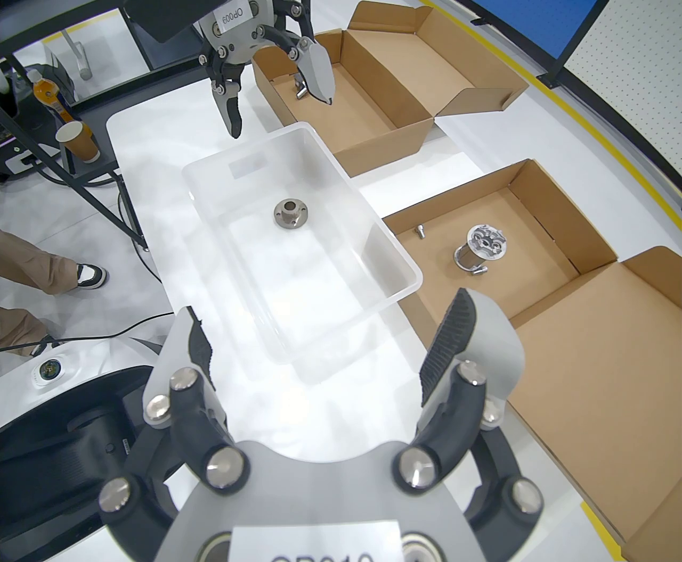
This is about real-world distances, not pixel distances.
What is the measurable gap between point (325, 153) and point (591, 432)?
0.460 m

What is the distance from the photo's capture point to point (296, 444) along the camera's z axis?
313 millimetres

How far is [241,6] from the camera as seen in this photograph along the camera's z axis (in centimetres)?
20.1

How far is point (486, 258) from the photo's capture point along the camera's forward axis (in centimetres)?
36.6

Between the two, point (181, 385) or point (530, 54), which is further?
point (530, 54)

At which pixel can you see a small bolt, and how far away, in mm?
[419,231], 422 mm

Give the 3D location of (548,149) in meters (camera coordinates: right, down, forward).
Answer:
(1.229, -0.737, 1.350)

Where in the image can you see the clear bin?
(409, 270)

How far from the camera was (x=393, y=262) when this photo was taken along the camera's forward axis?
0.338m

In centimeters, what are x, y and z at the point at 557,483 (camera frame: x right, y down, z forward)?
(30.9, 28.1, 31.8)

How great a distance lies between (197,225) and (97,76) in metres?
1.824

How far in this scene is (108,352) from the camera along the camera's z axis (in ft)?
1.897

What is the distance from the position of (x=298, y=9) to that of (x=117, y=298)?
1082mm

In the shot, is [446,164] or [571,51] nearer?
[446,164]

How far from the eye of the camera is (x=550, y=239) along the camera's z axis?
43.2cm

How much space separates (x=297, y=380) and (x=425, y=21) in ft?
2.700

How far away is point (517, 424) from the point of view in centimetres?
34.0

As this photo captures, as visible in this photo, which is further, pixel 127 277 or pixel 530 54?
pixel 530 54

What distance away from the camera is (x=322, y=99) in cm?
24.3
